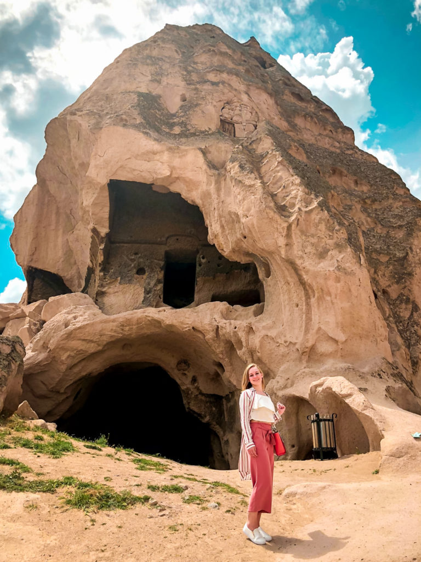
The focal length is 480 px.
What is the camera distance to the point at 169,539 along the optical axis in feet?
11.1

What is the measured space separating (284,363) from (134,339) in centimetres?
356

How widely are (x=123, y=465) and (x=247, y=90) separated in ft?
33.0

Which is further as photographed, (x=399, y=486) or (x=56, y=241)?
(x=56, y=241)

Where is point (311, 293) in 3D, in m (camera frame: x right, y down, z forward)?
(1.63, 0.20, 7.72)

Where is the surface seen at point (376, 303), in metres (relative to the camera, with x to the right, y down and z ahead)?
(2.88, 0.40, 8.29)

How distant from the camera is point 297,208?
810cm

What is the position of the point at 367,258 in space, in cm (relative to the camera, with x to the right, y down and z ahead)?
(297, -42, 904)

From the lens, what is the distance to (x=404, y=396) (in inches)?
266

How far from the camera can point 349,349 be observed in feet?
23.9

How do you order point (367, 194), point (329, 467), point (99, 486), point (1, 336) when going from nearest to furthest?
point (99, 486) < point (329, 467) < point (1, 336) < point (367, 194)

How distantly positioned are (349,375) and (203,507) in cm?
350

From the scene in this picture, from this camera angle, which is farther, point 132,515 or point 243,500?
point 243,500

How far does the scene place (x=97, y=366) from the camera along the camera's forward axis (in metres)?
10.2

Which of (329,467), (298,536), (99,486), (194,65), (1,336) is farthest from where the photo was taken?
(194,65)

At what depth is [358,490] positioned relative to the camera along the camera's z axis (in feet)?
14.1

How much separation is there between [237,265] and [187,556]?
8.31 meters

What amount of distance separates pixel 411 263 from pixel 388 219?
1.28 meters

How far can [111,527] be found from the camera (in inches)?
138

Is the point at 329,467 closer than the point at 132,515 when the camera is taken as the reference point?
No

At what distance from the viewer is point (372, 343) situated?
737cm

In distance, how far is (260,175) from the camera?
9.01m

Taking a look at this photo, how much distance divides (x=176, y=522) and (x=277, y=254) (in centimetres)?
527
